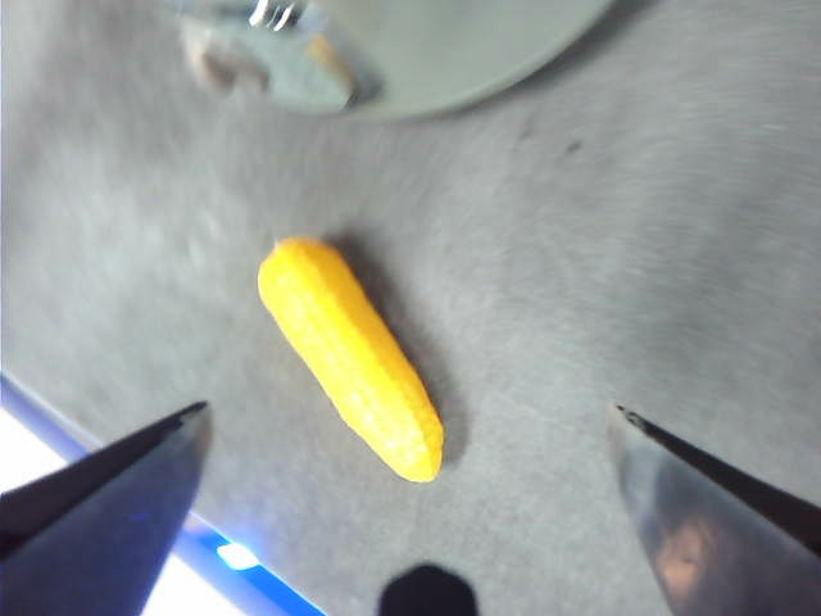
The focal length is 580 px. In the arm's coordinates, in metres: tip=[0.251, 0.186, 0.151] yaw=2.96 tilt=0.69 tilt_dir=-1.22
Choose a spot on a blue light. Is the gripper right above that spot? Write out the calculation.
Blue light: pixel (237, 557)
Spot straight below the gripper: (537, 425)
Error right in the picture ≈ -0.162 m
Error up in the picture ≈ -0.070 m
Picture right, in the arm's axes = (cos(yaw), sin(yaw)) = (cos(2.96), sin(2.96)) = (-0.984, 0.181)
Picture up, in the arm's axes = (-sin(yaw), cos(yaw)) = (-0.181, -0.984)
Move = error right * picture right + error up * picture up = -0.162 * (-0.984, 0.181) + (-0.070) * (-0.181, -0.984) = (0.172, 0.040) m
New position = tip + move = (0.251, 0.186) + (0.172, 0.040) = (0.423, 0.226) m
Length of the move = sqrt(0.172^2 + 0.040^2) = 0.177 m
Lined up (within 0.02 m)? 0.177 >= 0.02, so no
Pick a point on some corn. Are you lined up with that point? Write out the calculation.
Corn: pixel (314, 298)
Spot straight below the gripper: (537, 425)
Error right in the picture ≈ -0.094 m
Error up in the picture ≈ 0.057 m
Picture right, in the arm's axes = (cos(yaw), sin(yaw)) = (cos(2.96), sin(2.96)) = (-0.984, 0.181)
Picture up, in the arm's axes = (-sin(yaw), cos(yaw)) = (-0.181, -0.984)
Move = error right * picture right + error up * picture up = -0.094 * (-0.984, 0.181) + 0.057 * (-0.181, -0.984) = (0.082, -0.073) m
New position = tip + move = (0.251, 0.186) + (0.082, -0.073) = (0.333, 0.113) m
Length of the move = sqrt(0.082^2 + (-0.073)^2) = 0.110 m
Lined up (within 0.02 m)? 0.110 >= 0.02, so no
